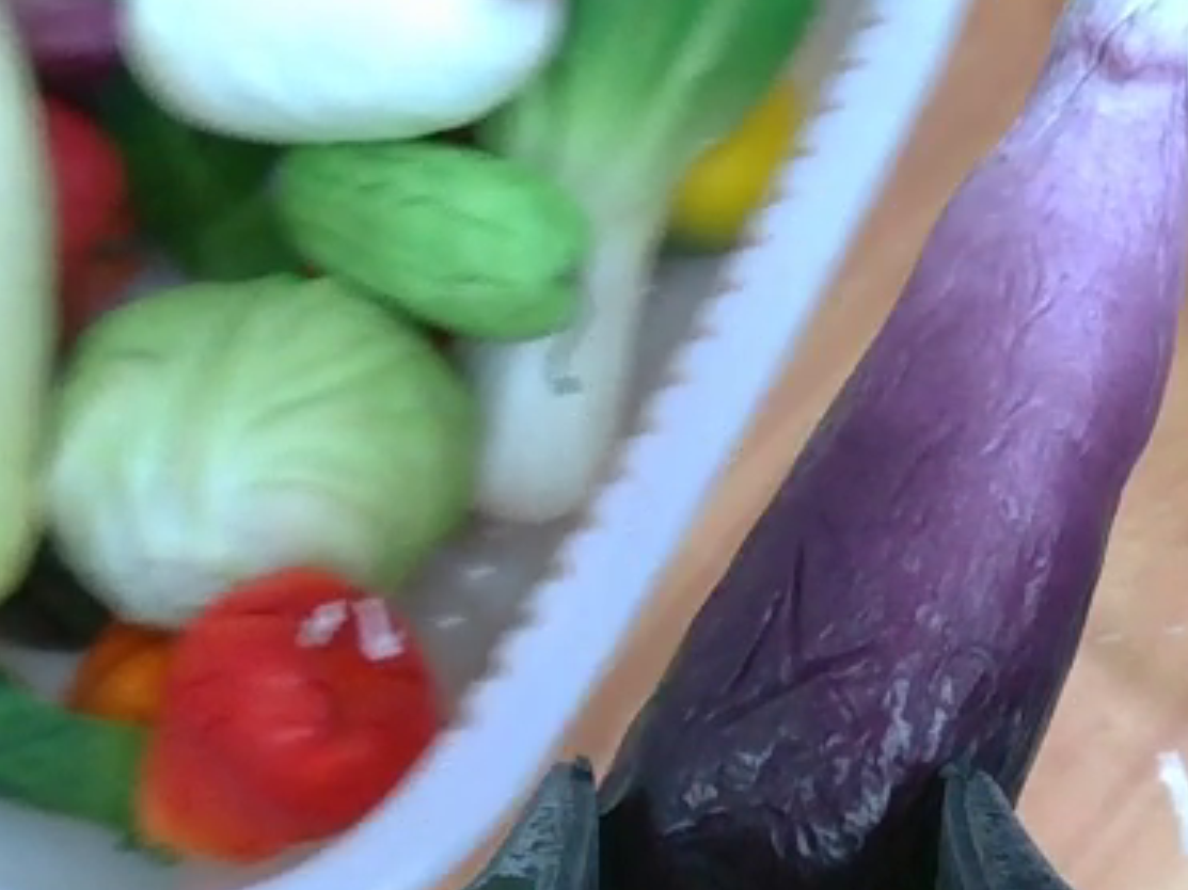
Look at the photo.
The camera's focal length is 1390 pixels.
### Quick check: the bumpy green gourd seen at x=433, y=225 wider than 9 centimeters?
nope

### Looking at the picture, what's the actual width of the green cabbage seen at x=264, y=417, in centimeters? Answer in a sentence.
To grasp the green cabbage seen at x=264, y=417, the gripper must open about 9.5 centimeters.

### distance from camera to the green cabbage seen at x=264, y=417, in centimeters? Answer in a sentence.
From where the picture was taken, the green cabbage seen at x=264, y=417 is about 30.5 centimeters away.

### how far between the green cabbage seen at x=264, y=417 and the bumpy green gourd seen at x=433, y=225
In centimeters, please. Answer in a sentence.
Between the green cabbage seen at x=264, y=417 and the bumpy green gourd seen at x=433, y=225, the distance is 5.8 centimeters.

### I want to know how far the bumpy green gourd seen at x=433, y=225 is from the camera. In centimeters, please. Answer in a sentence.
The camera sees the bumpy green gourd seen at x=433, y=225 at a depth of 31.2 centimeters.

